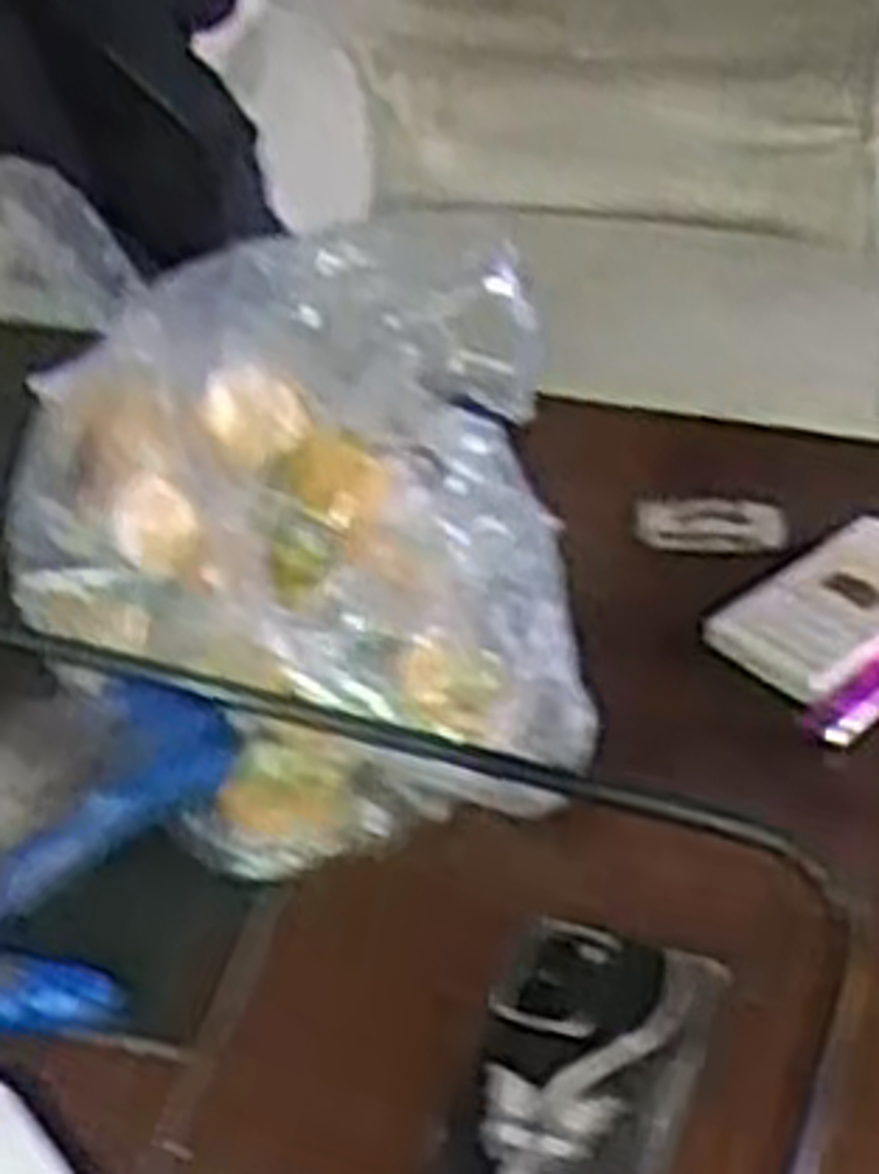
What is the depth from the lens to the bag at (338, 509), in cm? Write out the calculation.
Edge pixels: (301, 233), (301, 872)
Physical size across the view ≈ 24.7 cm
Size in the image = 872 - 233 = 639 px
Focal length ≈ 2040 px
Depth = focal length · physical size / size in the image = 2040 · 24.7 / 639 = 78.9 cm
